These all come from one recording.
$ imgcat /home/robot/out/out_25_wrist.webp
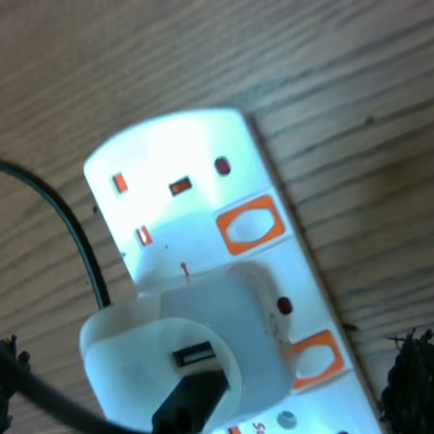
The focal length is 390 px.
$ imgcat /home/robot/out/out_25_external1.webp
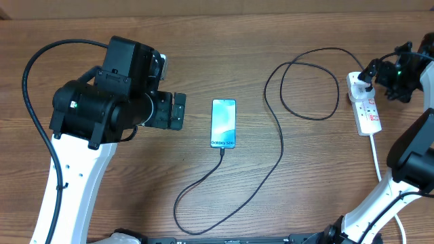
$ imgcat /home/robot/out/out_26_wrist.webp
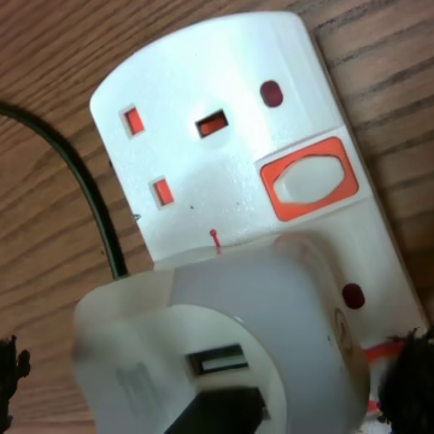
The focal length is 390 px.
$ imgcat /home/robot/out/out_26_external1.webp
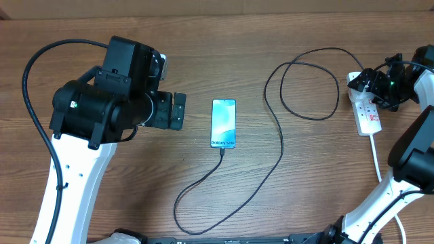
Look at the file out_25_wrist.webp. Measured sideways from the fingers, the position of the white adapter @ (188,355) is 0.2 inches to the left.
